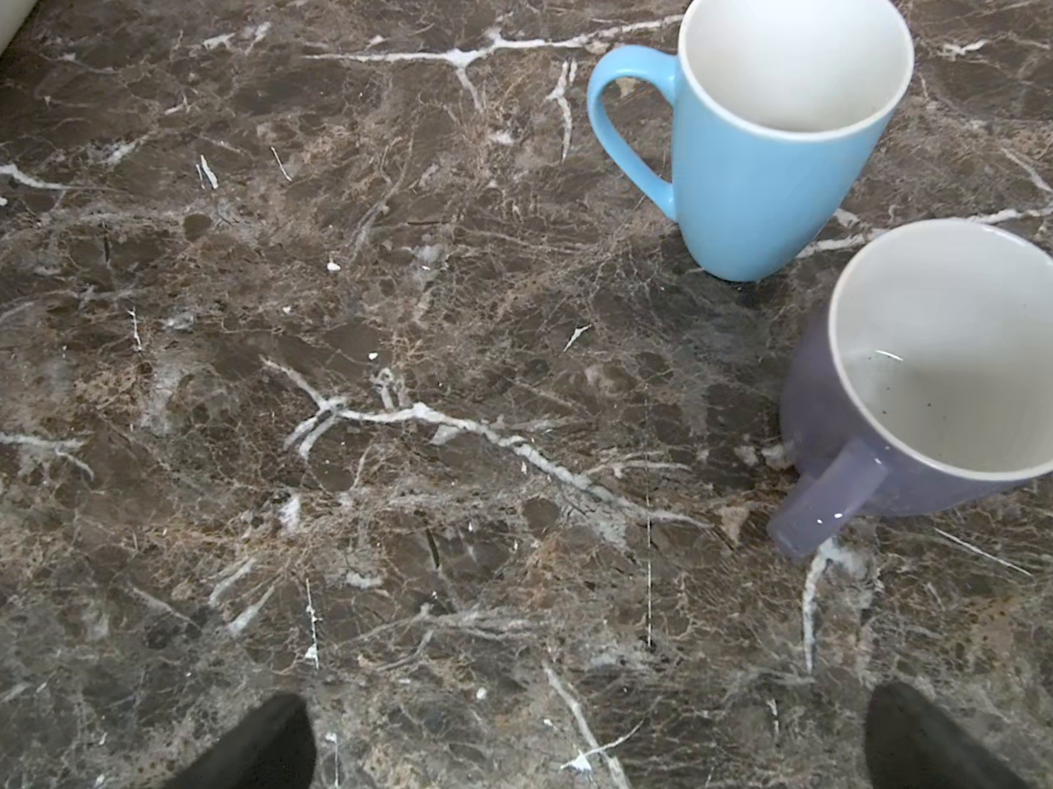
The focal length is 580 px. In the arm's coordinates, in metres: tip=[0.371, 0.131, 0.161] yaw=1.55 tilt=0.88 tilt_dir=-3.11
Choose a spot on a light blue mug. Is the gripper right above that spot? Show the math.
Light blue mug: pixel (783, 81)
Spot straight below the gripper: (609, 682)
Offset right in the image ~ 0.079 m
Offset up in the image ~ 0.217 m
Image right, in the arm's axes = (cos(yaw), sin(yaw)) = (cos(1.55), sin(1.55)) = (0.021, 1.000)
Image up, in the arm's axes = (-sin(yaw), cos(yaw)) = (-1.000, 0.021)
Move = offset right * image right + offset up * image up = 0.079 * (0.021, 1.000) + 0.217 * (-1.000, 0.021) = (-0.215, 0.084) m
Goal = tip + move = (0.371, 0.131) + (-0.215, 0.084) = (0.156, 0.215) m
Distance to move = sqrt((-0.215)**2 + 0.084**2) = 0.231 m
Lined up (within 0.02 m)? 0.231 >= 0.02, so no
